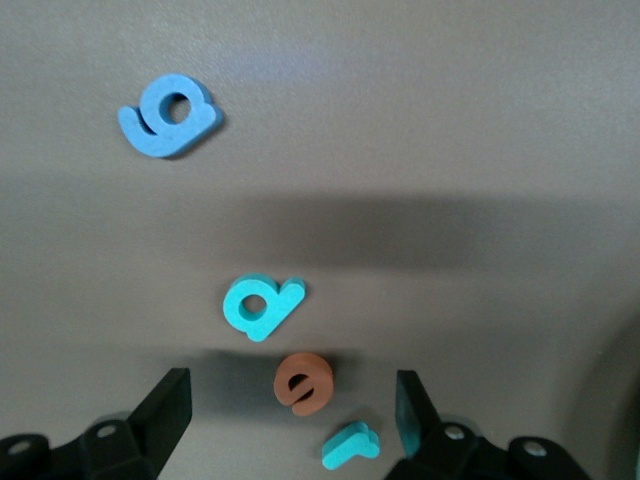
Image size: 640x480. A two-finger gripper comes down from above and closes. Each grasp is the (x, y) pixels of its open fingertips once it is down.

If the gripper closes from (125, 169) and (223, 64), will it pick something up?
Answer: Yes

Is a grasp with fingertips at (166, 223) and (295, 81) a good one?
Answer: No

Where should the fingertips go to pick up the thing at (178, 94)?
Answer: [[131, 63], [210, 170]]

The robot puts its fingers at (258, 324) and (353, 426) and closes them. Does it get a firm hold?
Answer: No

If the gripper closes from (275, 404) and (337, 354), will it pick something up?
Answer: Yes

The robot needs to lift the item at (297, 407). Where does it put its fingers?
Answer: [[250, 376], [357, 382]]

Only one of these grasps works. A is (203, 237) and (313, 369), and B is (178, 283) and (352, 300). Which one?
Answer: B

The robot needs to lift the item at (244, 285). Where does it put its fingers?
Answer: [[202, 284], [319, 322]]

